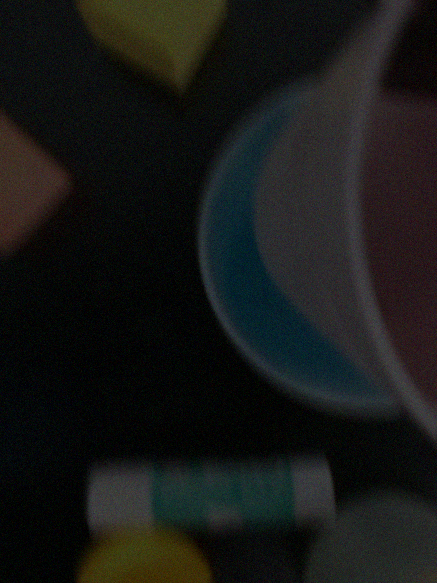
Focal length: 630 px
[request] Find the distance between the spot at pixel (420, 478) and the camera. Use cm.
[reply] 22.6 centimeters
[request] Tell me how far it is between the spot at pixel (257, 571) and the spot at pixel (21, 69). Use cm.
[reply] 19.8 centimeters
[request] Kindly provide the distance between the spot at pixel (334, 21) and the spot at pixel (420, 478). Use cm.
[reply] 16.7 centimeters
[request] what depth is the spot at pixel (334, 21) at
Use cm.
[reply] 22.8 centimeters
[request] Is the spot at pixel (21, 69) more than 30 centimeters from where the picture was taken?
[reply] no
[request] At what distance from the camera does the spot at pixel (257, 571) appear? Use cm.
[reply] 22.9 centimeters
